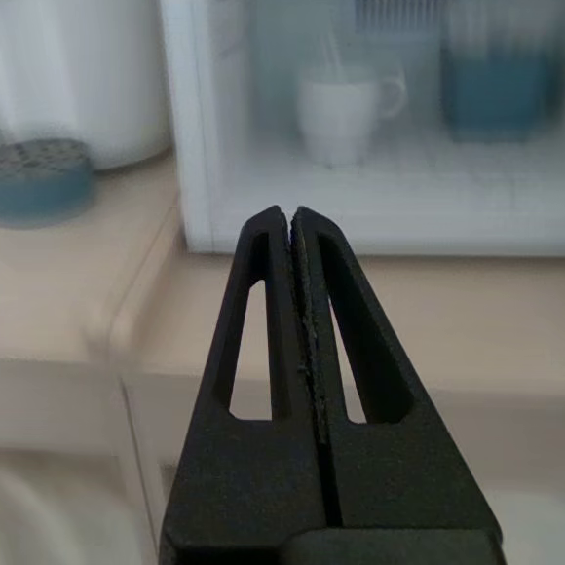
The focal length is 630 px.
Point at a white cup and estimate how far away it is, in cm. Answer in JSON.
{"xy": [349, 98], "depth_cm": 52.7}
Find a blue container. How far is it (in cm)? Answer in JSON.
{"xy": [33, 181], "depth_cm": 60.1}
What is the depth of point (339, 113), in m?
0.53
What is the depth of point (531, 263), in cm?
50.7
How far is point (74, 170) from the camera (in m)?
0.62
